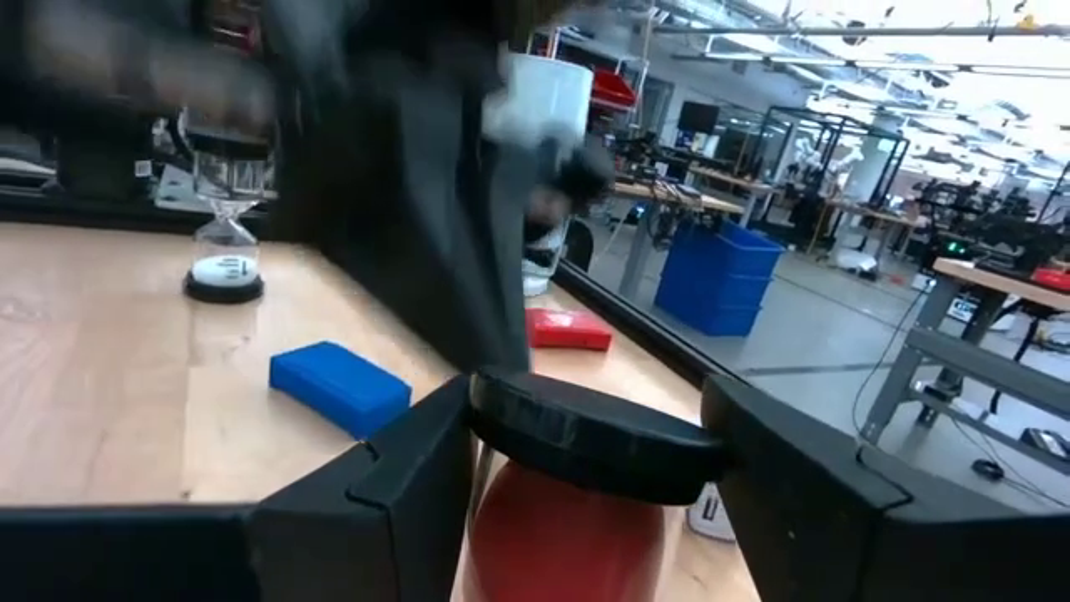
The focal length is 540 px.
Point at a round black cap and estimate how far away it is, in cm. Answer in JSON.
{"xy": [575, 438], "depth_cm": 7.9}
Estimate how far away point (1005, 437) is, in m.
2.057
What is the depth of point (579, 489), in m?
0.083
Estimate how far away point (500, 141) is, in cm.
16.9
